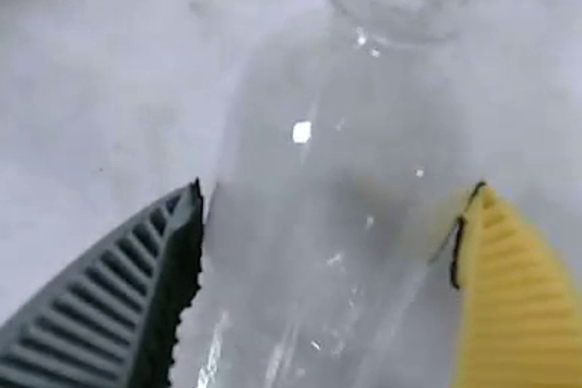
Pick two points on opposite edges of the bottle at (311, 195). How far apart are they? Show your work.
Real span ≈ 4.7 cm
Edges: (218, 174), (429, 223)
Span in the image = √((429 - 218)² + (223 - 174)²) = 217 px
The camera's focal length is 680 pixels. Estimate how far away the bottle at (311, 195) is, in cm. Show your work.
Distance from the camera = focal length · real span / span in the image = 680 · 4.7 / 217 = 14.7 cm
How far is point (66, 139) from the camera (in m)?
0.172
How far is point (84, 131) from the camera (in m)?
0.169
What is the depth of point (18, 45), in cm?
16.3
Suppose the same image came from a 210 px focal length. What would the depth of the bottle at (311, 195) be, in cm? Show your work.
Distance from the camera = focal length · real span / span in the image = 210 · 4.7 / 217 = 4.5 cm
